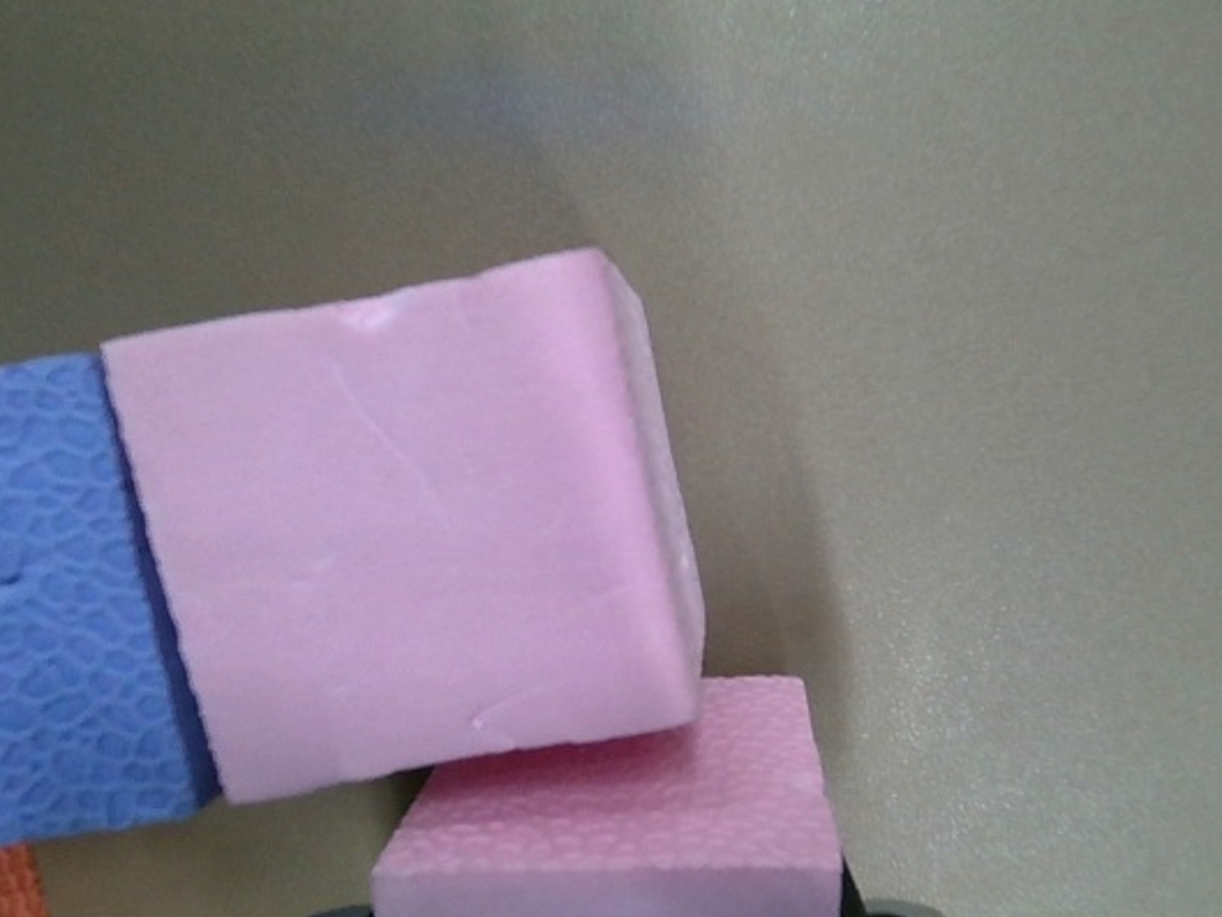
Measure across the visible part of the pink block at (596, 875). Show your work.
Real size ≈ 5.7 cm
Endpoints: (373, 875), (839, 875)
Apparent size = 839 − 373 = 466 px
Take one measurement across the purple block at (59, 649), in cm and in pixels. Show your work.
Real size ≈ 5.8 cm
Endpoints: (18, 366), (86, 830)
Apparent size = √((86 − 18)² + (830 − 366)²) = 469 px
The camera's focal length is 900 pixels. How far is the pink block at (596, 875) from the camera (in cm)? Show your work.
Distance = focal length × real size ÷ apparent size = 900 × 5.7 ÷ 466 = 11.0 cm
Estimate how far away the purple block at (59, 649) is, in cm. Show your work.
Distance = focal length × real size ÷ apparent size = 900 × 5.8 ÷ 469 = 11.1 cm
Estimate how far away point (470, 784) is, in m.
0.127
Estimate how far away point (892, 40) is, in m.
0.158
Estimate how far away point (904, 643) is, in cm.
17.1
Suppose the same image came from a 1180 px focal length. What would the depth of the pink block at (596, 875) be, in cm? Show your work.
Distance = focal length × real size ÷ apparent size = 1180 × 5.7 ÷ 466 = 14.4 cm
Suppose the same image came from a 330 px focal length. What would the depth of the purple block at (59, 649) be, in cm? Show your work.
Distance = focal length × real size ÷ apparent size = 330 × 5.8 ÷ 469 = 4.1 cm
